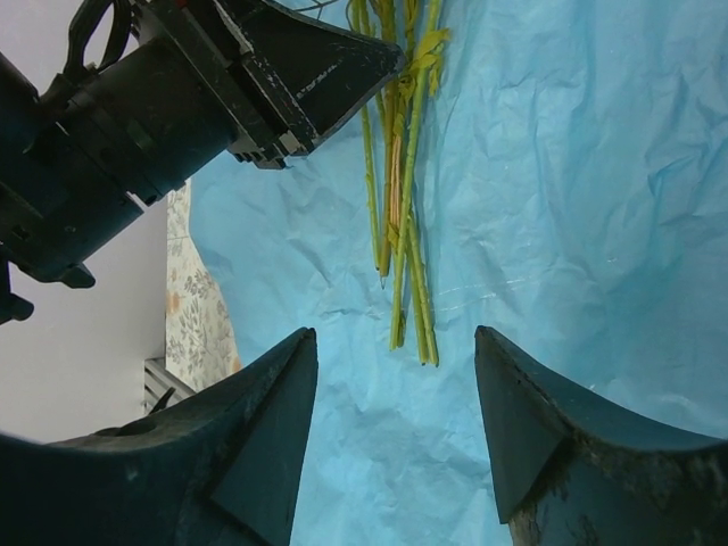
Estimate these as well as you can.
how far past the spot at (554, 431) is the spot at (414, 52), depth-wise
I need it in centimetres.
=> Around 21.4 centimetres.
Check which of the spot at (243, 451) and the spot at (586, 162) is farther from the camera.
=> The spot at (586, 162).
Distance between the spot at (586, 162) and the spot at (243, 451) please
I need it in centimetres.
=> Around 19.6 centimetres.
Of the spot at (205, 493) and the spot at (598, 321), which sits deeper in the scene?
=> The spot at (598, 321).
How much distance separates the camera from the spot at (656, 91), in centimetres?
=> Around 18.8 centimetres.
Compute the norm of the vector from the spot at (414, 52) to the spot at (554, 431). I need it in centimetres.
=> Around 26.4 centimetres.
